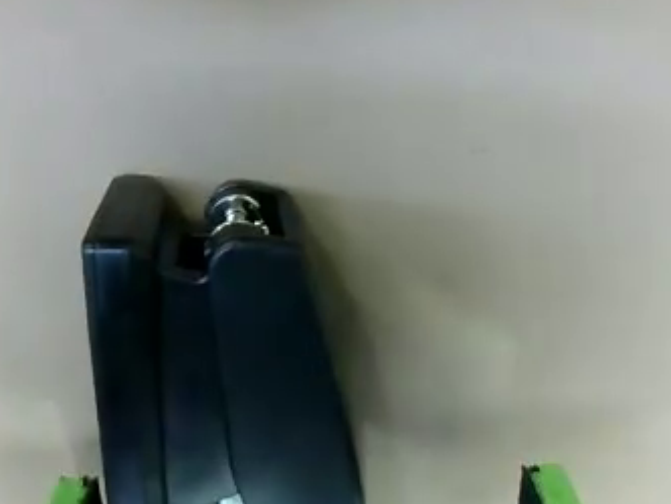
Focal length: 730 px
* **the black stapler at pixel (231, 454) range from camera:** 115 mm.
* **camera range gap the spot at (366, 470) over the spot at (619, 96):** 26 mm.
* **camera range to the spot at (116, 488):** 114 mm.
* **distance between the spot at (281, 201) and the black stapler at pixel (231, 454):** 42 mm.
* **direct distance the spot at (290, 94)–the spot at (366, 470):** 81 mm.
